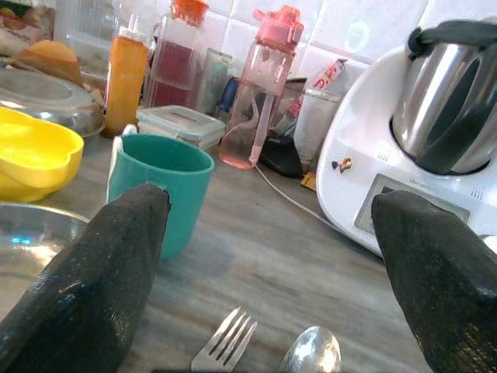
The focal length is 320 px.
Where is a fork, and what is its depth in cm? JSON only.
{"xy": [227, 342], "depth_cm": 22.0}
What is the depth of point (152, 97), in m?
0.613
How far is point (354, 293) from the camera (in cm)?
32.6
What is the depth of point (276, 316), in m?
0.259
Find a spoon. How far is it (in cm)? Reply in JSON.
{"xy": [311, 351], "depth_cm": 21.0}
